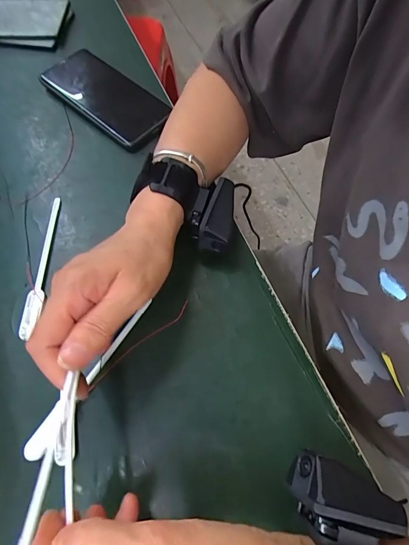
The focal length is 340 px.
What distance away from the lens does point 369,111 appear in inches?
10.03

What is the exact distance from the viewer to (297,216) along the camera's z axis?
3.965ft

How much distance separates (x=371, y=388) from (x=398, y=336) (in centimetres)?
11.5

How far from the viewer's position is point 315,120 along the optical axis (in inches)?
12.63

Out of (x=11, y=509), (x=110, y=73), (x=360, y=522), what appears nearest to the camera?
(x=360, y=522)

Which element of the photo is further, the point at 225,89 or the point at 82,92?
the point at 82,92

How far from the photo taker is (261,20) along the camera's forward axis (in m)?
0.301

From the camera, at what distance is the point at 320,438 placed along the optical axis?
0.255 metres

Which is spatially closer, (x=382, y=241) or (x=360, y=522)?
(x=360, y=522)

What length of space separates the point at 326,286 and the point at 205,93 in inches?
9.19

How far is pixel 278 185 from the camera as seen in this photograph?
4.036 feet

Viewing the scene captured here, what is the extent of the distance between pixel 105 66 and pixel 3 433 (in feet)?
1.363

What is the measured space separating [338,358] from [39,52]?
1.768 feet

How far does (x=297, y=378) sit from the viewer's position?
10.76 inches

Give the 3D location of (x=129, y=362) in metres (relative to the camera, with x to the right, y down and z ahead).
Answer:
(-0.063, 0.075, 0.278)

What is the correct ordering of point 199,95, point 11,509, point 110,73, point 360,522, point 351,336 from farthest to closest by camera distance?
point 110,73 > point 351,336 > point 199,95 > point 11,509 > point 360,522

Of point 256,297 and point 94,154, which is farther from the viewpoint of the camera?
point 94,154

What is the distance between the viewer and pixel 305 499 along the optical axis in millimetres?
191

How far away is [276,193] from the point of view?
49.20 inches

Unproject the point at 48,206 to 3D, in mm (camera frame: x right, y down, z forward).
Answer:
(-161, -68, 345)

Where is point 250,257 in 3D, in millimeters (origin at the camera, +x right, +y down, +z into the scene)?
(44, -15, 320)

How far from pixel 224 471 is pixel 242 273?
0.161m

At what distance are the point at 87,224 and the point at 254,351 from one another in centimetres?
20.3
